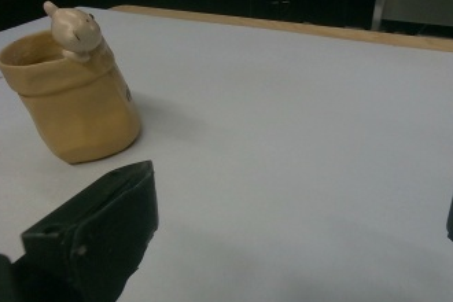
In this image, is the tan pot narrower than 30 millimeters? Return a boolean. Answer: false
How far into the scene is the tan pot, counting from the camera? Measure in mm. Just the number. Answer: 197
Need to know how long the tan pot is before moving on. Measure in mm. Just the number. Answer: 107
